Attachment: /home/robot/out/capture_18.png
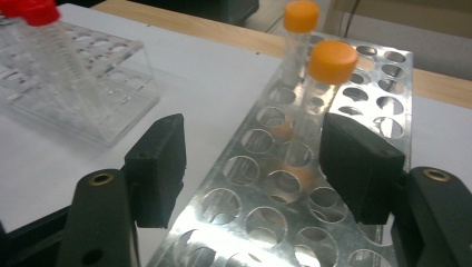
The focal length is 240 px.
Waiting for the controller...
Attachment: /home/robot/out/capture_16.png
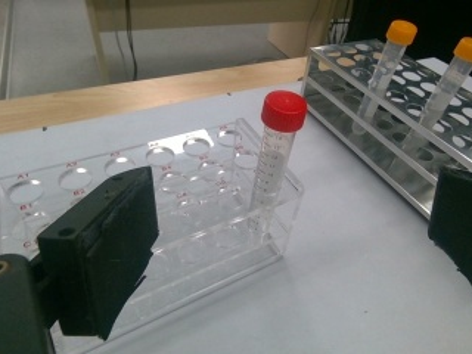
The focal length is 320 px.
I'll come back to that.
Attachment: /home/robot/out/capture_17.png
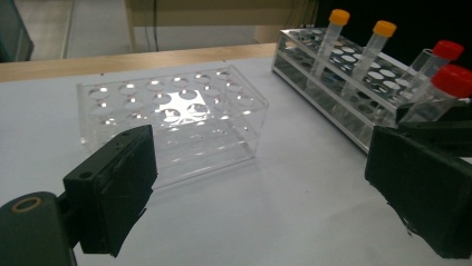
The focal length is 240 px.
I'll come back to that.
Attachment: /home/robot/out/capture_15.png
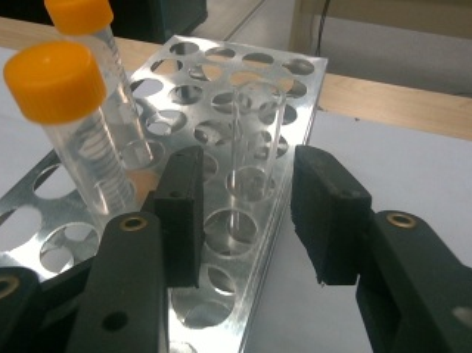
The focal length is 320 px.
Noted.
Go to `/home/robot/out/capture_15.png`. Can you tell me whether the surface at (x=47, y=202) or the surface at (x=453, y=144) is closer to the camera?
the surface at (x=47, y=202)

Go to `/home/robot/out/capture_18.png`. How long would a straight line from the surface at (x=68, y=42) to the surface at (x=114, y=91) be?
6.8 centimetres

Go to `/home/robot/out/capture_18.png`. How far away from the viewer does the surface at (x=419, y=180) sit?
6.4 centimetres

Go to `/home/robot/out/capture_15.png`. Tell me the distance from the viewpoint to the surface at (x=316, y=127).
26.6 centimetres

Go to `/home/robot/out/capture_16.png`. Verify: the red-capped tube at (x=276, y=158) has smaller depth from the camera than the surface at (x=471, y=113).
yes

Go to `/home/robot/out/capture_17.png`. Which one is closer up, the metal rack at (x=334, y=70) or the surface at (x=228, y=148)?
the surface at (x=228, y=148)

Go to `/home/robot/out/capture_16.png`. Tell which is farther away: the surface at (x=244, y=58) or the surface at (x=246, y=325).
the surface at (x=244, y=58)

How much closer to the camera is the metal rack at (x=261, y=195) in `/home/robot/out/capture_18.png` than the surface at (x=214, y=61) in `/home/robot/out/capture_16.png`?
190.6 centimetres

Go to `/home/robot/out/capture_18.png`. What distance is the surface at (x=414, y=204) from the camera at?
6.2 centimetres

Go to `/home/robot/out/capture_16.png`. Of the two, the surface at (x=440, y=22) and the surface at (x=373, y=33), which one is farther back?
the surface at (x=373, y=33)

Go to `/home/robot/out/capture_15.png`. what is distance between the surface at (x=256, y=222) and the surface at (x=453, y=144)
23.1 centimetres

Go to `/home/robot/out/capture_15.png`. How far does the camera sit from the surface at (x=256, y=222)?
9.8 centimetres

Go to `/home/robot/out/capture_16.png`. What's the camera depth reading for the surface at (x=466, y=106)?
26.8 centimetres

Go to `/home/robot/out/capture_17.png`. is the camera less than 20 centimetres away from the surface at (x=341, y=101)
no

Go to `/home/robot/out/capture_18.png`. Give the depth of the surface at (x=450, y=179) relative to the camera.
6.4 centimetres

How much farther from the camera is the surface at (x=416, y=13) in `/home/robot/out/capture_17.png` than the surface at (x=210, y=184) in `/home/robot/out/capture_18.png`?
87.5 centimetres

